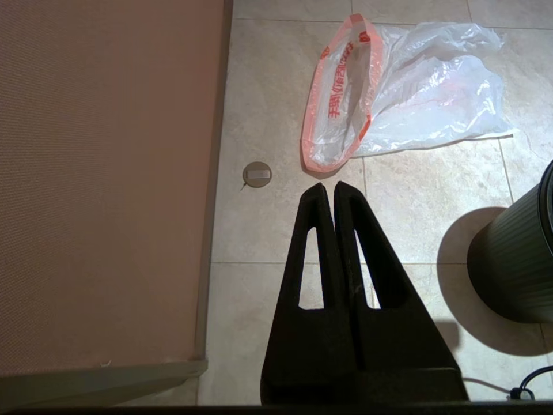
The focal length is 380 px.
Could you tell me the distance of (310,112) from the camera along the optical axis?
0.827 m

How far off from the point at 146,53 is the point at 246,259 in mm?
394

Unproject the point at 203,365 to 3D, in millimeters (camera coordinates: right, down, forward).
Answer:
(-119, 256, 610)

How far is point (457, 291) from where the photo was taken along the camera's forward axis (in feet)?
2.262

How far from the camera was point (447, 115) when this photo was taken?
2.640 ft

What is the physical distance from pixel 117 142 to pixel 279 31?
705mm

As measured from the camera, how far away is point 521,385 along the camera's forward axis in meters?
0.629

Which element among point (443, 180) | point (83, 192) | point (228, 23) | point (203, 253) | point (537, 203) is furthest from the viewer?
point (228, 23)

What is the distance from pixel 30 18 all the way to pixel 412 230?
67.1 centimetres

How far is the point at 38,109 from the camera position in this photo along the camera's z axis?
0.269 m

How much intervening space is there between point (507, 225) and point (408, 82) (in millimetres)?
416

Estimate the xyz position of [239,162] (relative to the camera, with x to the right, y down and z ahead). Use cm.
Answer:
(-7.7, -9.5, 79.0)

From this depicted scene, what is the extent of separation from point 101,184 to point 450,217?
25.74 inches

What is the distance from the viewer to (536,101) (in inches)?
33.50

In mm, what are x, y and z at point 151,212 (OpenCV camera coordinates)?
(-146, 6, 447)

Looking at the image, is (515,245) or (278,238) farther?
(278,238)

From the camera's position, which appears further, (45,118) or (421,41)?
(421,41)

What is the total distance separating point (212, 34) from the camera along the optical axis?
75.0cm

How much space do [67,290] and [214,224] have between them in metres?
0.434

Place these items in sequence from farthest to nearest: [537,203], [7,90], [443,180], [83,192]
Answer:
[443,180] > [537,203] > [83,192] > [7,90]

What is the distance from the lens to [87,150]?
12.79 inches

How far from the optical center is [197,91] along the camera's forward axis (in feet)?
2.115
